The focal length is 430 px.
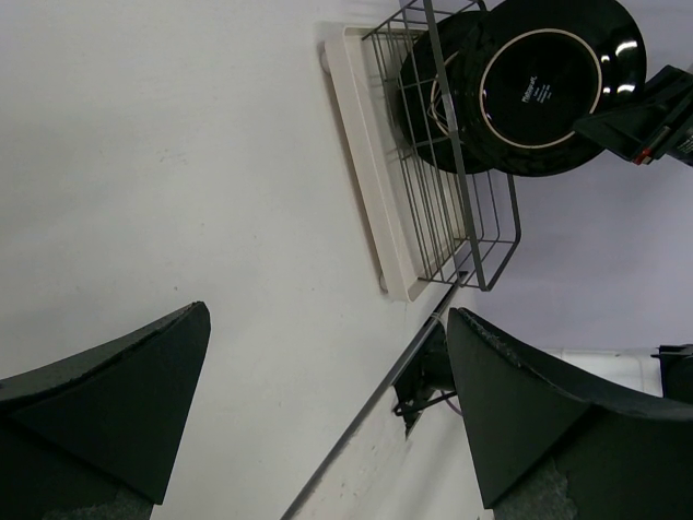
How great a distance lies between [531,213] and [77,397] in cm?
86.1

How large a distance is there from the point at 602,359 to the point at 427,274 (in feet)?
0.88

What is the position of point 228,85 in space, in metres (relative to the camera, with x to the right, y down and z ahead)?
(-0.117, -0.173, 0.424)

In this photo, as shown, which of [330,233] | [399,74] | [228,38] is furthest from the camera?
[399,74]

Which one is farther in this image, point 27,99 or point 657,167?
point 657,167

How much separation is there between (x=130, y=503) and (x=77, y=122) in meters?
0.30

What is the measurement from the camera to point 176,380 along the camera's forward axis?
4.80 inches

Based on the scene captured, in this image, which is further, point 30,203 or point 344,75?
point 344,75

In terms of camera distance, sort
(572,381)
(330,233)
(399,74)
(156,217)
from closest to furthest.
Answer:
(572,381)
(156,217)
(330,233)
(399,74)

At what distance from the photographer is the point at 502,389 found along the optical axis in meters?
0.10

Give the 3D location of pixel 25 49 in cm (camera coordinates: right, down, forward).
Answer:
(-21.5, -14.1, 28.3)

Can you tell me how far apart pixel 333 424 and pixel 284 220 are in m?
0.27

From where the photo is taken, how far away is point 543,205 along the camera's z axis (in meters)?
0.81

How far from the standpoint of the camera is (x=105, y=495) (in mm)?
87

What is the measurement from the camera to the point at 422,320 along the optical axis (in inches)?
29.94

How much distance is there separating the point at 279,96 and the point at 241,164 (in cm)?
10.6

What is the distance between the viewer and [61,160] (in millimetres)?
298

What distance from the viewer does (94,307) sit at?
0.31 metres

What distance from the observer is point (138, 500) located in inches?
3.95

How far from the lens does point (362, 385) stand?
59.7cm

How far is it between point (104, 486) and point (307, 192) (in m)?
0.45

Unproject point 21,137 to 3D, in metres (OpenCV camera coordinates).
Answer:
(-0.215, -0.081, 0.278)

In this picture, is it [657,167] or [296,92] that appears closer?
[296,92]
